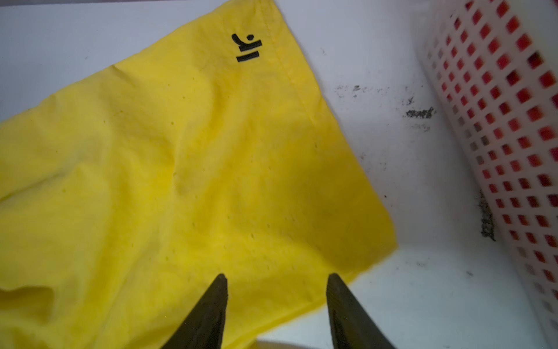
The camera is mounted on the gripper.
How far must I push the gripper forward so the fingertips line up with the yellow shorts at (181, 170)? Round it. About 10 cm along the axis.
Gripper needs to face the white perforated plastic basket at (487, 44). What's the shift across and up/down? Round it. The move is 13 cm to the right and 10 cm up.
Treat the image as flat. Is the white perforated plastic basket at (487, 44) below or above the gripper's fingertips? The white perforated plastic basket at (487, 44) appears above the gripper's fingertips in the image.
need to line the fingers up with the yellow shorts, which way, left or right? Easy: left.
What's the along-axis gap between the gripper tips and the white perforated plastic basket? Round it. I'd say 8 cm.
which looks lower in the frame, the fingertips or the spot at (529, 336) The spot at (529, 336) is lower in the frame.
